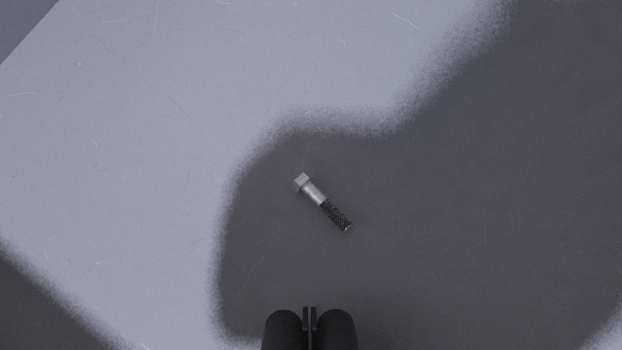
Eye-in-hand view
How far is the bolt at x=321, y=199 from where the picture was taken? Measure in cm. Round it. Spell it out.
=> sixteen centimetres
What's the distance to the point at x=545, y=133 from the camera position? Measure in cm. Round it. Spell it out.
=> sixteen centimetres
What depth would a depth sensor at the camera report for the bin at x=341, y=93? Measure in cm. Round it. Spell it out.
=> seventeen centimetres
What's the range from the camera to the point at x=472, y=277? Measure in cm. Round it. Spell it out.
=> fifteen centimetres
How far is the point at x=23, y=221 from me, looking through this camera? Measure in cm. Round it. Spell it out.
=> seventeen centimetres
